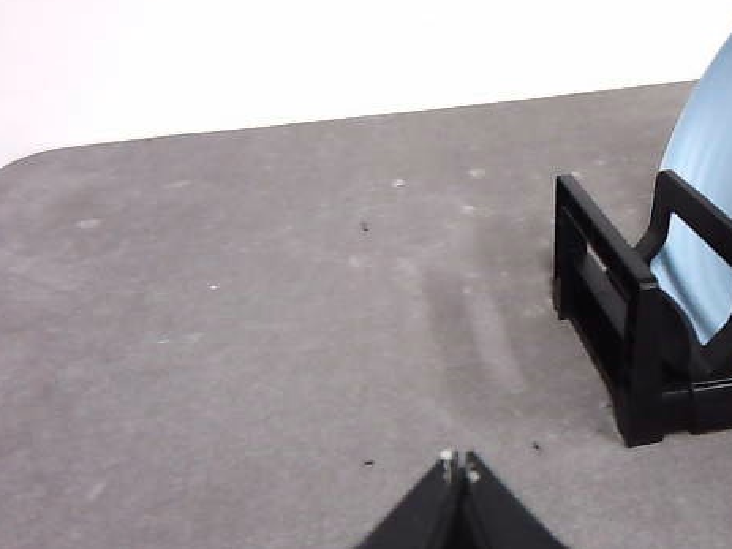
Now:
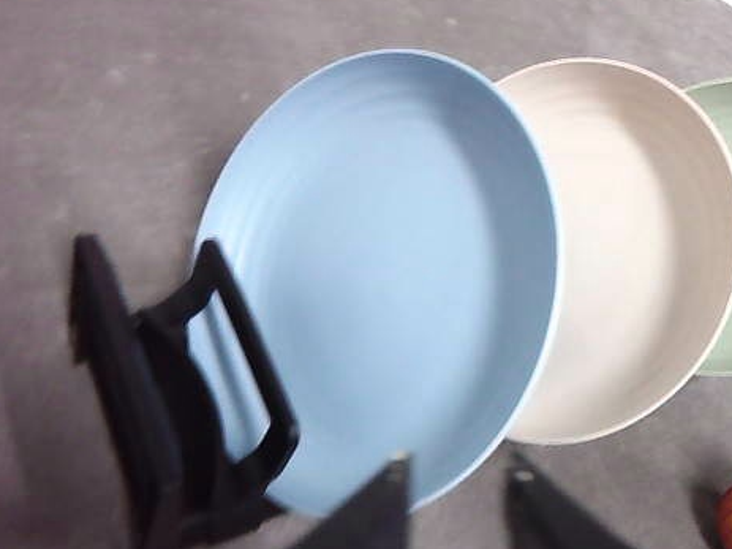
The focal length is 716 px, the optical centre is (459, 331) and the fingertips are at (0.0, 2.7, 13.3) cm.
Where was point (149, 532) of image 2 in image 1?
[631, 374]
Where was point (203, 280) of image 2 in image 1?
[662, 210]
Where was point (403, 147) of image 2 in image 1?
out of view
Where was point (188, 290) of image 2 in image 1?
[648, 233]
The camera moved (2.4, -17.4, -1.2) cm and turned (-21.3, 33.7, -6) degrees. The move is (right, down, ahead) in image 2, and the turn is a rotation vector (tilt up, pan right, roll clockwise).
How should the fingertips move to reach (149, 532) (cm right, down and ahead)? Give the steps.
Match in image 1: (631, 374)
Lens distortion: small
Without the rotation = (631, 374) rotated by (21.3, -33.7, 6) degrees = (198, 84)
Disparity in y = 84 − 532 = -448 px
Pixels from centre = 84 − 331 = -247 px
Depth = (focal length × move down − pixels from centre × move ahead) / disparity = (716 × (-17.4) − (-247) × (-1.2)) / (-448) = (-12458.4 − 296.4) / (-448) = -12754.8 / (-448) = 28.5 cm
Right of the camera = (x − centre x) × depth / focal length = (149 − 459) × 28.5 / 716 = -12.3 cm
Down from the camera = (y − centre y) × depth / focal length = (532 − 331) × 28.5 / 716 = 8.0 cm
From the fingertips = (right, down, depth) − fingertips = (-12.3, 8.0, 28.5) − (0.0, 2.7, 13.3) = (-12.3, 5.3, 15.2) cm
Between the fingers? no
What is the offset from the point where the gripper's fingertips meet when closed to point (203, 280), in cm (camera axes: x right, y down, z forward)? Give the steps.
Match in image 1: (662, 210)
Lens distortion: small
Without the rotation = (662, 210) rotated by (21.3, -33.7, 6) degrees = (251, -104)
Disparity in y = -104 − 280 = -384 px
Pixels from centre = -104 − 331 = -435 px
Depth = (focal length × move down − pixels from centre × move ahead) / disparity = (716 × (-17.4) − (-435) × (-1.2)) / (-384) = (-12458.4 − 522) / (-384) = -12980.4 / (-384) = 33.8 cm
Right of the camera = (x − centre x) × depth / focal length = (203 − 459) × 33.8 / 716 = -12.1 cm
Down from the camera = (y − centre y) × depth / focal length = (280 − 331) × 33.8 / 716 = -2.4 cm
From the fingertips = (right, down, depth) − fingertips = (-12.1, -2.4, 33.8) − (0.0, 2.7, 13.3) = (-12.1, -5.1, 20.5) cm
Between the fingers? no
